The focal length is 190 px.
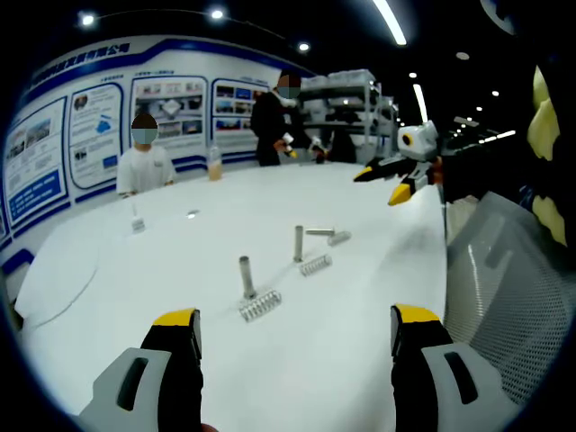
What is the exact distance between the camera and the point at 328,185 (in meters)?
0.799

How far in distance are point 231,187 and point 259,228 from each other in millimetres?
423

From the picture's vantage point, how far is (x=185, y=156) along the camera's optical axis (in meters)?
1.859

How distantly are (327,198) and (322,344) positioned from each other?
19.74 inches

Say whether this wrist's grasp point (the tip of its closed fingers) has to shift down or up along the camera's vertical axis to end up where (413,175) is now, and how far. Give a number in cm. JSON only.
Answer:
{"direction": "up", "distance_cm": 13.5}

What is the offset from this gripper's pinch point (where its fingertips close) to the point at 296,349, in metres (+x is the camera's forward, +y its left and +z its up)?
(0.042, -0.001, -0.069)

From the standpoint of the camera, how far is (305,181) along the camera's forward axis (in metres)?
0.872

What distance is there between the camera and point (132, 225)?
0.341 m

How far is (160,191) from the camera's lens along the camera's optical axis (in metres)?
0.772

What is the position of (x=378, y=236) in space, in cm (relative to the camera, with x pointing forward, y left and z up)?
(37.7, -18.3, -3.3)

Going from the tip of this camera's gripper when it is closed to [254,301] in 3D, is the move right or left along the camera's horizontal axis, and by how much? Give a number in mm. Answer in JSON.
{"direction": "left", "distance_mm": 49}

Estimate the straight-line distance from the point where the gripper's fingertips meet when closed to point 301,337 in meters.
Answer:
0.084

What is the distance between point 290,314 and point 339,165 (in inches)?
60.36

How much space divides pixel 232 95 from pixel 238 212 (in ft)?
7.518

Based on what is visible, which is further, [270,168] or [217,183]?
[270,168]

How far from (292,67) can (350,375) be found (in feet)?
11.985

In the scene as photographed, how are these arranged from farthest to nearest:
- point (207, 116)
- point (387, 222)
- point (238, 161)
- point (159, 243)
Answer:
1. point (238, 161)
2. point (207, 116)
3. point (387, 222)
4. point (159, 243)

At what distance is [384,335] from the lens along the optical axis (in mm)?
164

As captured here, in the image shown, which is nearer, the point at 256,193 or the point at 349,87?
the point at 256,193

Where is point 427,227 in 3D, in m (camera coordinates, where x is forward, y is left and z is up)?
(0.417, -0.359, -0.017)

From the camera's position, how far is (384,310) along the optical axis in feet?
0.646

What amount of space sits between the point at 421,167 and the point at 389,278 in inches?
8.05

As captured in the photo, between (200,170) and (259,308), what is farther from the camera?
(200,170)

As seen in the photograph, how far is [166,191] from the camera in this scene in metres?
0.760

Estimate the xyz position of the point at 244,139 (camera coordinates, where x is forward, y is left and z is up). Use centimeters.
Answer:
(238.5, 65.4, 111.6)

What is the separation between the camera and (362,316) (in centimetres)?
19.3

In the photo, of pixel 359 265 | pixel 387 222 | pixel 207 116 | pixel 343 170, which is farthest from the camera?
pixel 207 116
